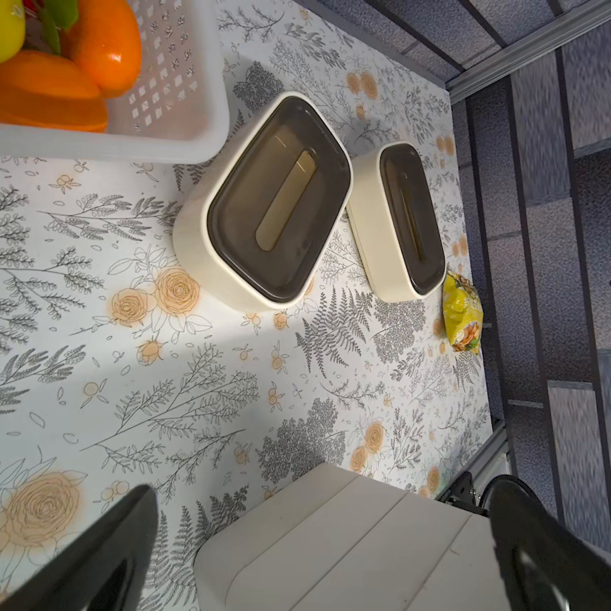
**Question:** Provide the 3D position vector of the grey lid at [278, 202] in the camera's frame, axes x forward, y left, z up, in cm.
**Answer:** [31.8, 3.7, 8.7]

